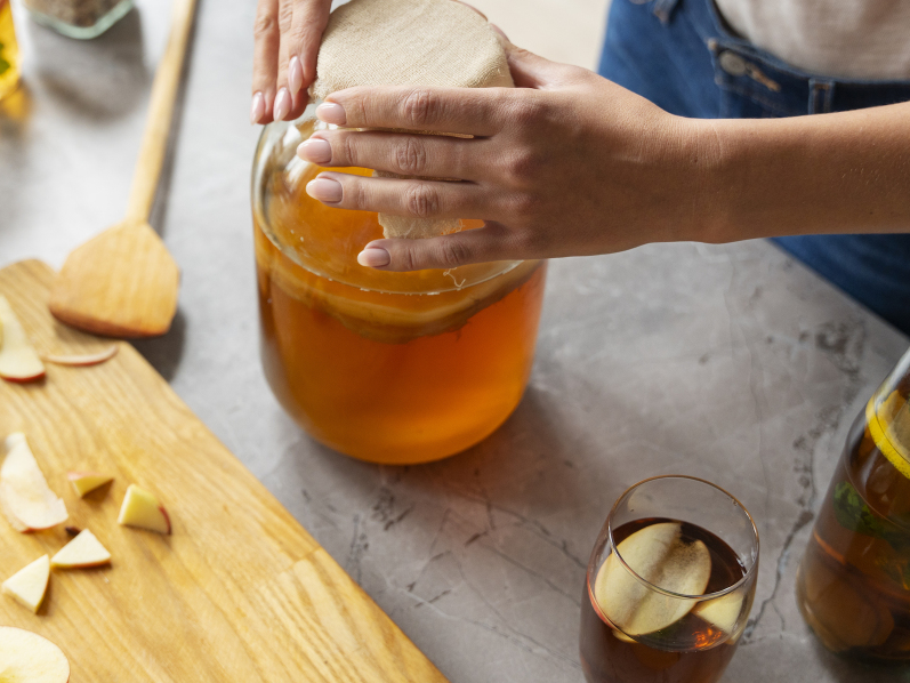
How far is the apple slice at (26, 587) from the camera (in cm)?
71.0
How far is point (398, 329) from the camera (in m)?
0.723
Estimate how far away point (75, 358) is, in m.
0.863
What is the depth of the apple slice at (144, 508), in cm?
74.9
